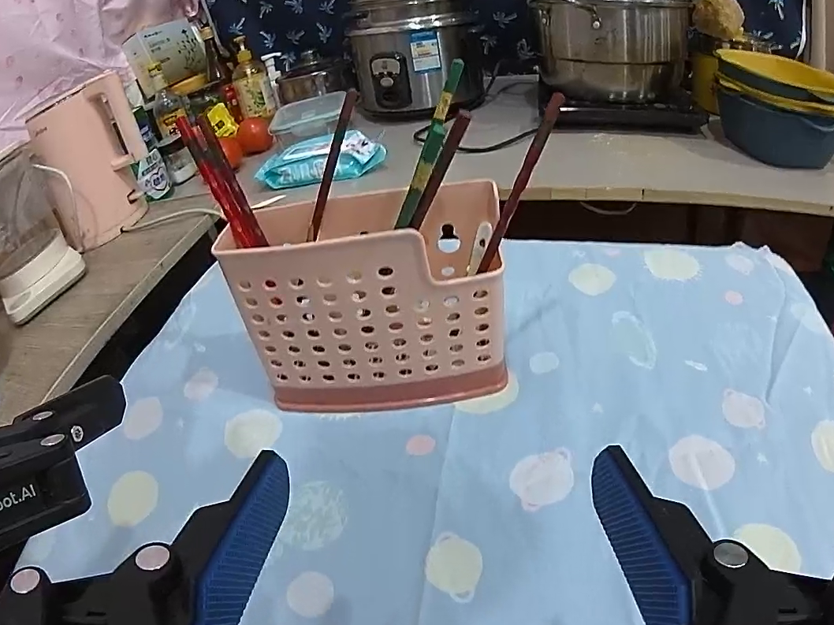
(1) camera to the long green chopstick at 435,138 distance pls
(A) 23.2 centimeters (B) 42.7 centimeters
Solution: A
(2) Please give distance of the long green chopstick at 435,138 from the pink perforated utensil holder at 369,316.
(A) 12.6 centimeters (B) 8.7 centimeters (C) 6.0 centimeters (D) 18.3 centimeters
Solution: A
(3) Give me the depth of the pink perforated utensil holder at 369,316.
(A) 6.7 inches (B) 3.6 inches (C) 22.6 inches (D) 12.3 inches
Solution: D
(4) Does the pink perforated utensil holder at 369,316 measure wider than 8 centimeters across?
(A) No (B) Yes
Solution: B
